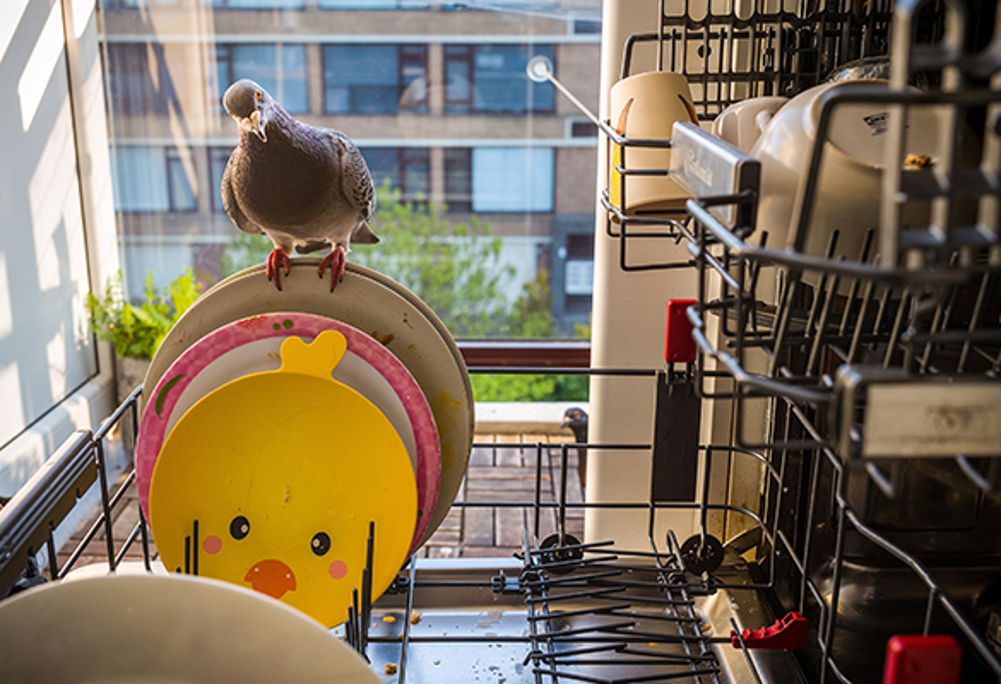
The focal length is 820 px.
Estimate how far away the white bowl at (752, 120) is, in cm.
56.7
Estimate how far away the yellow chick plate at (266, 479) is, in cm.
62.7
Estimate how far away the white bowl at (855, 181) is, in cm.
43.3
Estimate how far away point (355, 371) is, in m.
0.644
